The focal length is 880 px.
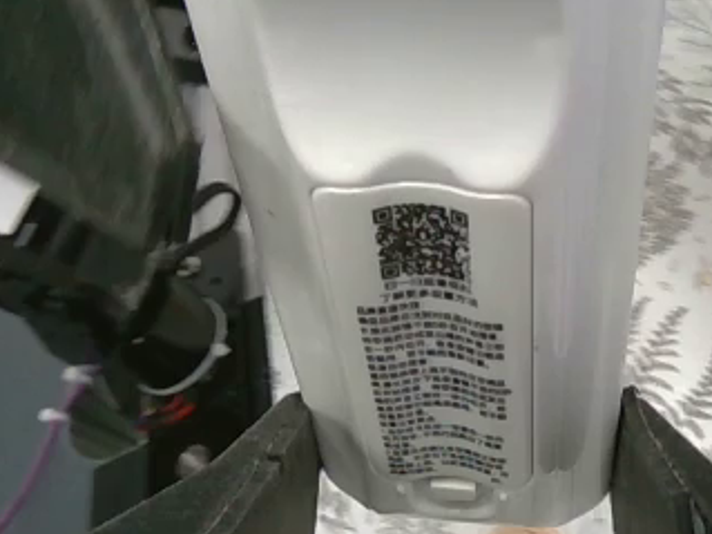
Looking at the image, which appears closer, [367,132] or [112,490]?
[367,132]

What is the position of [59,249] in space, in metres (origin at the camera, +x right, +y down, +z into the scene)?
(-0.140, -0.008, 0.442)

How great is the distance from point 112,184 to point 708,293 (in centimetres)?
35.7

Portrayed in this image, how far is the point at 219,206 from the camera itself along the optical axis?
0.600 metres

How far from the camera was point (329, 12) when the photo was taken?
0.275 ft

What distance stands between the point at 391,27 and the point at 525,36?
0.041 feet

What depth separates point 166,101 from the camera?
0.094m

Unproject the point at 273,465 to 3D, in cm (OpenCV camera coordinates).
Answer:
(-1.0, 2.5, 11.1)

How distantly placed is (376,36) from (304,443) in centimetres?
6.4

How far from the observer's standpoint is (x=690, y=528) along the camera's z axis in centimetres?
8.9

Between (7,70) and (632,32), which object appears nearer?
(632,32)

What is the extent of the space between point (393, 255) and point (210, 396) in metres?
0.439

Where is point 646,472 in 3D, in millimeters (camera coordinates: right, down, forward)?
(39, 28, 113)

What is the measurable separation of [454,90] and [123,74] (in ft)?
0.110

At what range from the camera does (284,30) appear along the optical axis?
86 mm

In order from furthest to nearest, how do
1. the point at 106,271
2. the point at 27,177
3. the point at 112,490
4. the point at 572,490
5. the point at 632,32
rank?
the point at 112,490 > the point at 106,271 > the point at 572,490 > the point at 27,177 > the point at 632,32

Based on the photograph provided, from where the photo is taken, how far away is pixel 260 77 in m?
0.091

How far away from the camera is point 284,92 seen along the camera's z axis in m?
0.091

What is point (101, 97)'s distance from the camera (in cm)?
9.6

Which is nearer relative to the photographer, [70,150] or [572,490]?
[70,150]

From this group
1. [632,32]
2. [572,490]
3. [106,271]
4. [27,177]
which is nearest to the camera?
[632,32]

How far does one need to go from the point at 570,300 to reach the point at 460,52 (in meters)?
0.034

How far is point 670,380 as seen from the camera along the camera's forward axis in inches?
15.05
